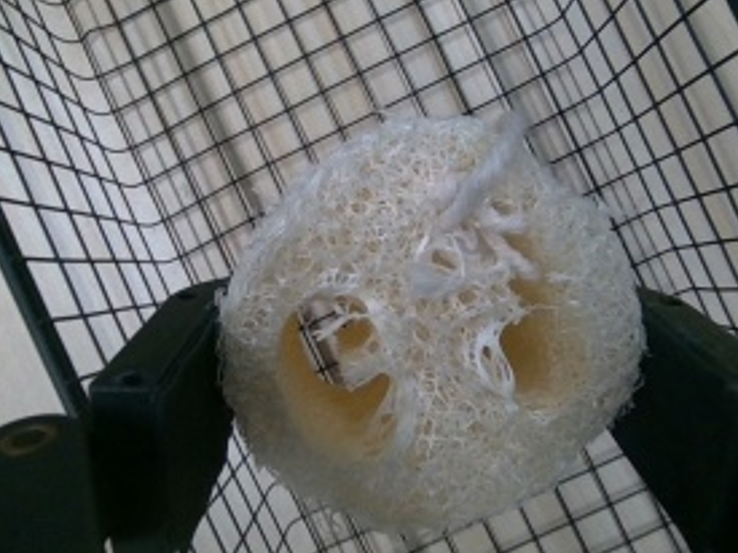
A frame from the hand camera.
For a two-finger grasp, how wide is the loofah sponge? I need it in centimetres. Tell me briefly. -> Around 5.2 centimetres, I'd say.
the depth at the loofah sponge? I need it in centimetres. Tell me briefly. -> Roughly 7.0 centimetres from the viewpoint.
